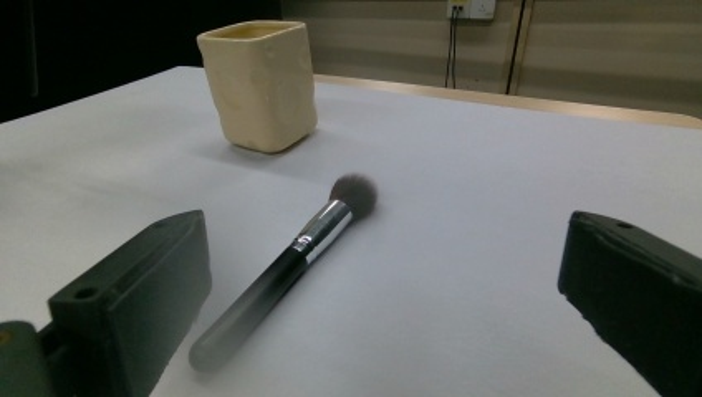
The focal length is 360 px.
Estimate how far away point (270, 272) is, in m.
0.20
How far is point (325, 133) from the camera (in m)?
0.39
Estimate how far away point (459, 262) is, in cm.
22.1
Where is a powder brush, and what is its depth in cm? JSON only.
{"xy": [285, 265], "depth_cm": 21.0}
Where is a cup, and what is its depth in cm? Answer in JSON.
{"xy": [257, 81], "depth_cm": 30.9}
